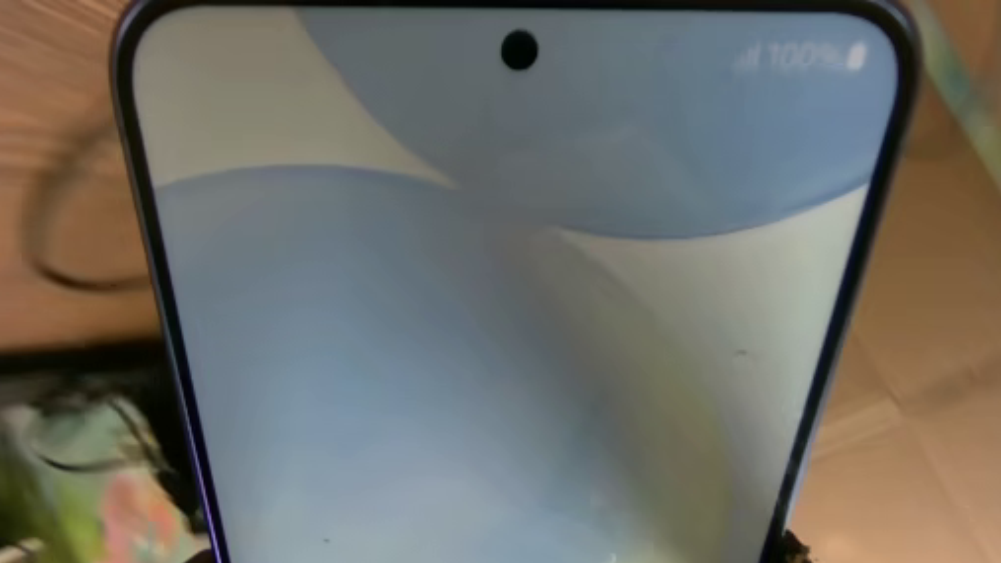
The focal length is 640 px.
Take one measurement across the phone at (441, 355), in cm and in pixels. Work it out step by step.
True size ≈ 7.4 cm
Edge pixels: (170, 355), (836, 355)
Size in pixels = 836 - 170 = 666 px
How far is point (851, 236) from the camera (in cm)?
6.5
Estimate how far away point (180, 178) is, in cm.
6.2
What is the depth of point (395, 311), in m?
0.068
